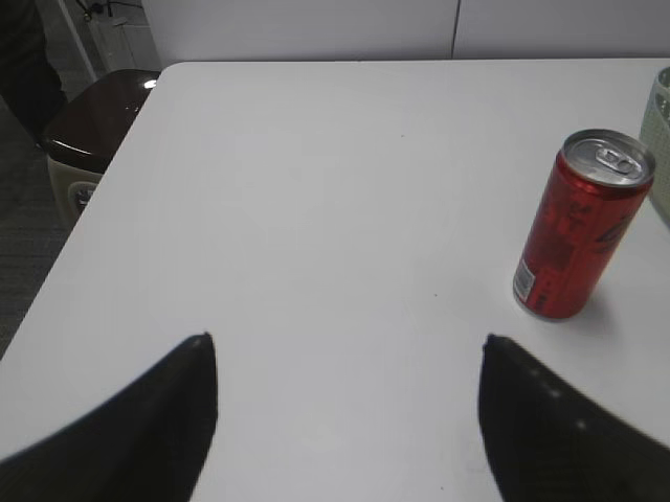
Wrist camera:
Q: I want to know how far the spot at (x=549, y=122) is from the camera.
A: 56.2 centimetres
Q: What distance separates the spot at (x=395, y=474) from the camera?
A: 31.3 centimetres
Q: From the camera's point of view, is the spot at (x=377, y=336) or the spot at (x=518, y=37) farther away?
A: the spot at (x=518, y=37)
